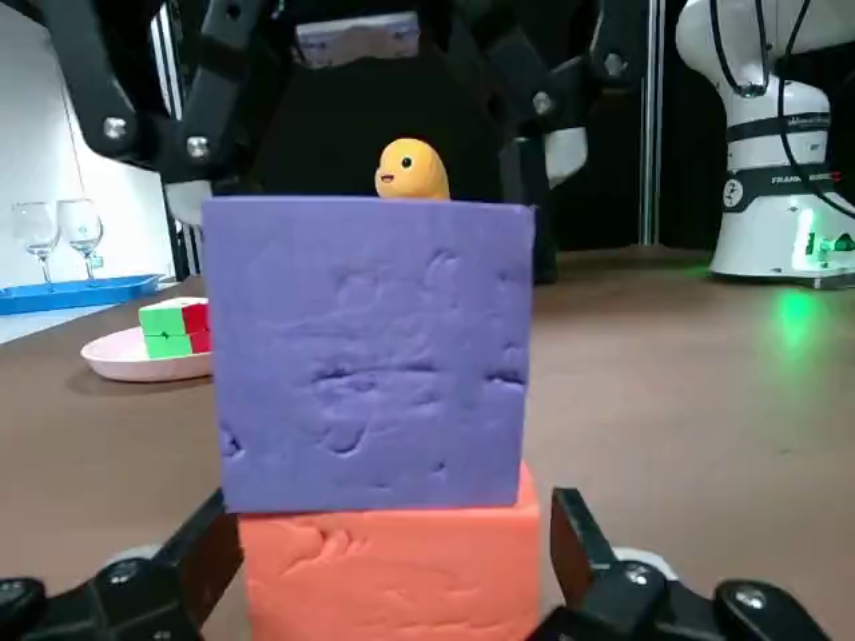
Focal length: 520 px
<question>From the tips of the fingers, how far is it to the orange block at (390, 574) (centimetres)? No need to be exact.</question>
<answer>5 centimetres</answer>
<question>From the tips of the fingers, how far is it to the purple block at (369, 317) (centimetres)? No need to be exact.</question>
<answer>8 centimetres</answer>
